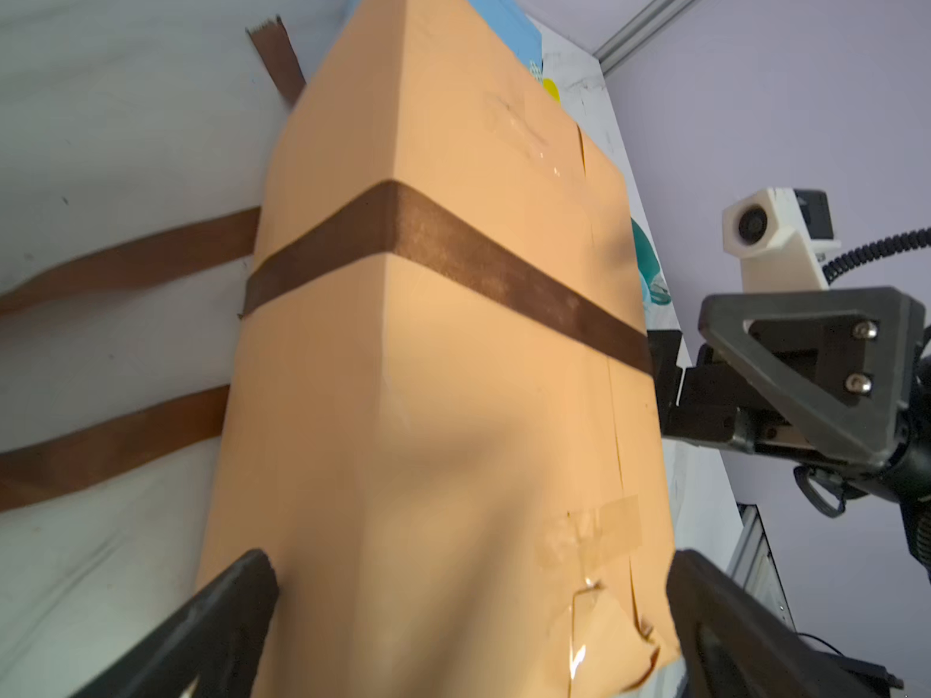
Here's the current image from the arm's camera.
Horizontally speaking, is the brown ribbon at column 69, row 461 right of the tool tip? (yes/no) No
Can you tell how far the brown ribbon at column 69, row 461 is from the camera? Give it in cm. Leave out the unit. 15.0
